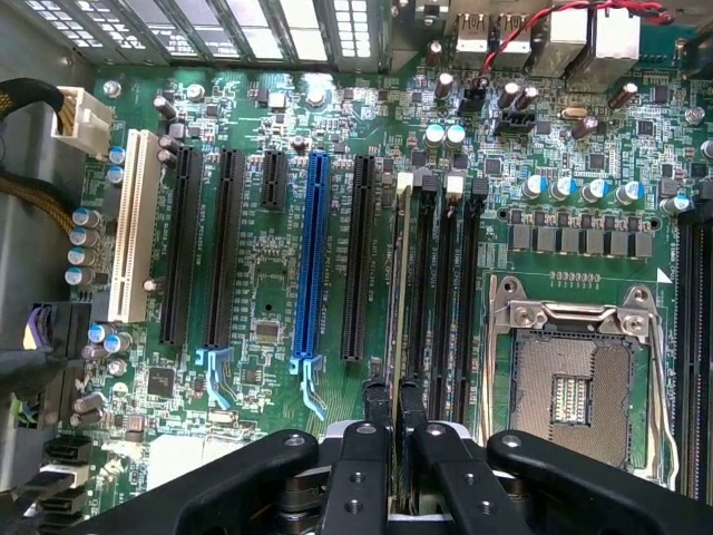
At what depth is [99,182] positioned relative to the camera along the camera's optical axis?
20.8cm

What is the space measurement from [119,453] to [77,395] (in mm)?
33

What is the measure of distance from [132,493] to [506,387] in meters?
0.176

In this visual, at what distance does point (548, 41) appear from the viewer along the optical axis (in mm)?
174

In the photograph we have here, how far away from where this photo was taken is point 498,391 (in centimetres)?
19.0

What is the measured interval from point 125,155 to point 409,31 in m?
0.141

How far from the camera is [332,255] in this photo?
0.200 m

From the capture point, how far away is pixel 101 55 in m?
0.205

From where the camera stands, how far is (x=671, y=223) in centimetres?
19.1

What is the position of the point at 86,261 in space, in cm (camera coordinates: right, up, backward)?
(-12.4, 0.5, -20.0)

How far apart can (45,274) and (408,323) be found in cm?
16.5

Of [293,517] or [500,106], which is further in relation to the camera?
[500,106]

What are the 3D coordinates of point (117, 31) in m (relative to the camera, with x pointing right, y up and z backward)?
(-0.103, 0.104, -0.187)

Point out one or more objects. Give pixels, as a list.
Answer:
- ram (398, 268)

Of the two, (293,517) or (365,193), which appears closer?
(293,517)

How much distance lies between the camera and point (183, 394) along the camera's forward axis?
20.0cm

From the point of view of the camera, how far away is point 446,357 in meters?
0.191
